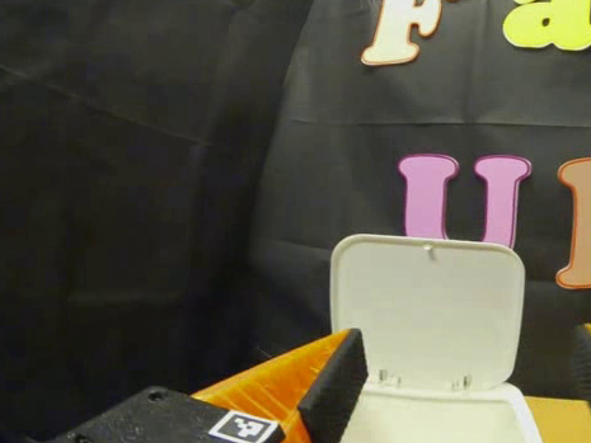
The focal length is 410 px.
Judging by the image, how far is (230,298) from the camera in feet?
3.411

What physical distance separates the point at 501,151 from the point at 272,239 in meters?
0.645

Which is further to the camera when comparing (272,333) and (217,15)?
(272,333)

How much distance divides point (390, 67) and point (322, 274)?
23.93 inches

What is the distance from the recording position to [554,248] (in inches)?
25.59

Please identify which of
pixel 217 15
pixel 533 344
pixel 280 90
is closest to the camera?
pixel 533 344

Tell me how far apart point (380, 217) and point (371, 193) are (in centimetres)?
6.7

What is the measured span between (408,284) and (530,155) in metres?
0.504

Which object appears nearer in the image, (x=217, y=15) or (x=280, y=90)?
(x=217, y=15)

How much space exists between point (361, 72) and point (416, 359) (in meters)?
0.829

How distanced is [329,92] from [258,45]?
9.69 inches

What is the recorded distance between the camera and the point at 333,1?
108.4 centimetres

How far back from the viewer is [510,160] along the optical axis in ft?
2.272

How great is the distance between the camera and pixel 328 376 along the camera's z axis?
12.5 centimetres

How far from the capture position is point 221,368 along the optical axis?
3.311 ft

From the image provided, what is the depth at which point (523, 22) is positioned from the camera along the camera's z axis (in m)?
0.691

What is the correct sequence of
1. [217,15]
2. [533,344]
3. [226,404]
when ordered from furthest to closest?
[217,15]
[533,344]
[226,404]

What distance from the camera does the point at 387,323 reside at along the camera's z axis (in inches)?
15.04

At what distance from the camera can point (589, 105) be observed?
58.7 cm

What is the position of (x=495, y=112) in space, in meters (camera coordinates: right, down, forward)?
(0.404, -0.254, 0.719)

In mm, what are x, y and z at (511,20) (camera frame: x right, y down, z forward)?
(467, -526, 711)

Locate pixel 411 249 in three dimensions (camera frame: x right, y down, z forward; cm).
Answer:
(10.4, 3.0, 35.8)

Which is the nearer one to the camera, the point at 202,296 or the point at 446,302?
the point at 446,302
